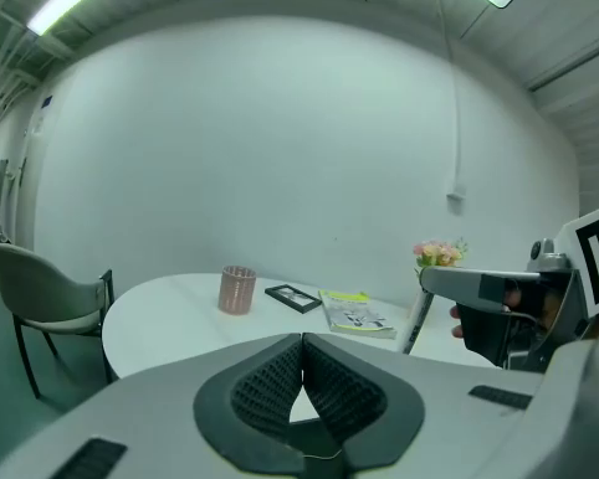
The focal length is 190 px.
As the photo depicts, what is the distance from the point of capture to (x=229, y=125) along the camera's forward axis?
0.765 metres

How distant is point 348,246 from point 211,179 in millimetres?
674

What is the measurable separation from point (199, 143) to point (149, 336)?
32.82 inches

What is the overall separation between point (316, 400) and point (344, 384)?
34 mm

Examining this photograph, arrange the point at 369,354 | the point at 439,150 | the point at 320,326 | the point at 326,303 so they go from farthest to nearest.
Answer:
the point at 439,150 > the point at 326,303 > the point at 320,326 > the point at 369,354

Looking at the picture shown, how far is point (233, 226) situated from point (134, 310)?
524 millimetres

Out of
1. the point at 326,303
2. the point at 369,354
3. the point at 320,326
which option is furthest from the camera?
the point at 326,303

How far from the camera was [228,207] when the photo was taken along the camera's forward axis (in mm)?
785

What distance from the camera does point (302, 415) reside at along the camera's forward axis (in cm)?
20.1

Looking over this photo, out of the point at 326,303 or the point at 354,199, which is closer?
the point at 326,303

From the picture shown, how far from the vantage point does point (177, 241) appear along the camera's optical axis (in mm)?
804

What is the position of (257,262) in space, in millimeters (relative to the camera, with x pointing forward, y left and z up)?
(796, 180, -99)

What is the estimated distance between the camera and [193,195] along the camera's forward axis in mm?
787

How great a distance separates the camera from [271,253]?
31.23 inches

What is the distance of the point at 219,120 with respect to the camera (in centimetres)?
76.4

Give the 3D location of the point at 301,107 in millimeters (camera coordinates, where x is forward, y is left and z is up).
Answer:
(755, -7, 603)

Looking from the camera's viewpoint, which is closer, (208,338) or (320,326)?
(208,338)

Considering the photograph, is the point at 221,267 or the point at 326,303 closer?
the point at 326,303

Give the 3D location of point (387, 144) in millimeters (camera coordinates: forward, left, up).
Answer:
(762, -398, 438)

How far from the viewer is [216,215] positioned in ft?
2.586

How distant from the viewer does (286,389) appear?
0.083 m

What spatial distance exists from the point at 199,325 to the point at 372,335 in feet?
1.409

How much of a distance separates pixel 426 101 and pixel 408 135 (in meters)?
0.278
